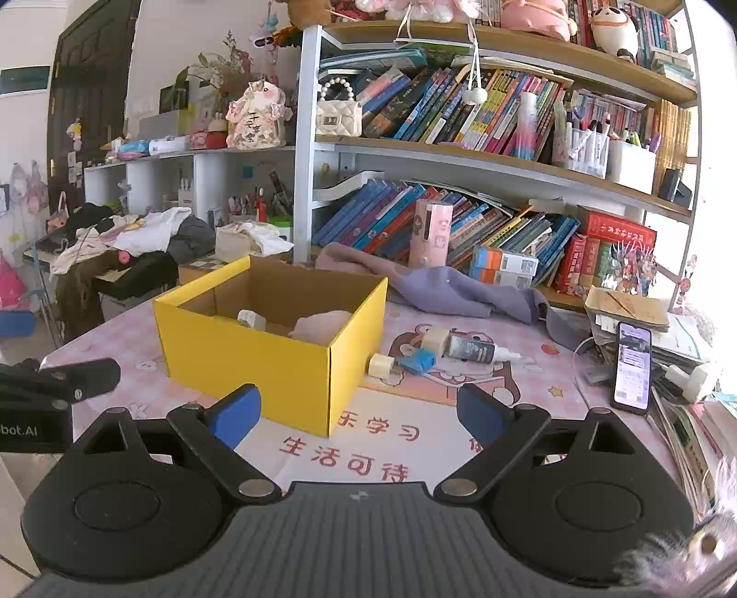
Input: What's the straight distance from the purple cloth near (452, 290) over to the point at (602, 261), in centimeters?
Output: 45.4 centimeters
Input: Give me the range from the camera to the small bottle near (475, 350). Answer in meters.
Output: 0.506 meters
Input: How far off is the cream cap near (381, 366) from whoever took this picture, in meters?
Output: 0.458 meters
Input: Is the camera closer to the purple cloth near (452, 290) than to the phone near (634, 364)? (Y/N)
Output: N
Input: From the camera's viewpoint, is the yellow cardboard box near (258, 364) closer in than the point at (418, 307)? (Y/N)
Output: Y
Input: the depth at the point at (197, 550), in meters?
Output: 0.038 meters
